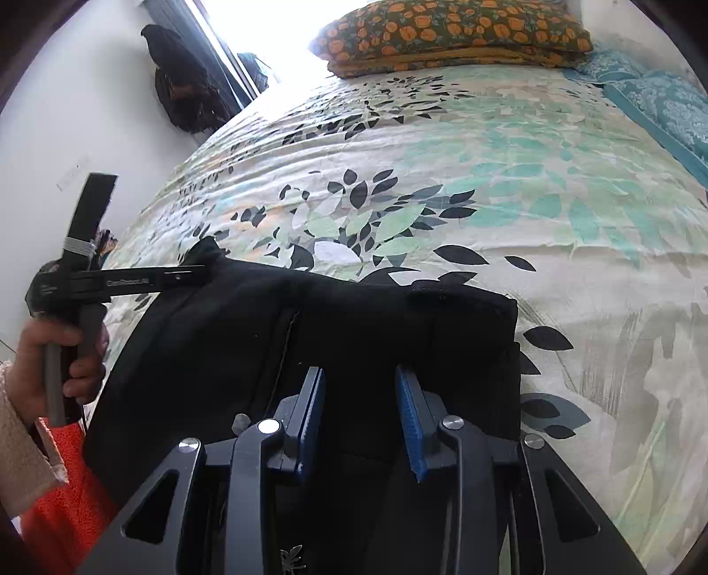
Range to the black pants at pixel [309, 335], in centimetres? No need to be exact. Roughly 15 cm from the viewpoint.
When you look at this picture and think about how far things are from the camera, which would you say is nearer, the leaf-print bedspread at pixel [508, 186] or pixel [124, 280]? Pixel [124, 280] is the nearer one.
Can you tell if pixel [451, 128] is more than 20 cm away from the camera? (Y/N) Y
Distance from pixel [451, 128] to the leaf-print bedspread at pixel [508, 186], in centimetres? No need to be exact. roughly 18 cm
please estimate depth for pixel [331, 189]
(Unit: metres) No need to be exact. Close to 0.29 m.
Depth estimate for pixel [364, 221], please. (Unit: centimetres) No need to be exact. Its depth is about 24 cm.
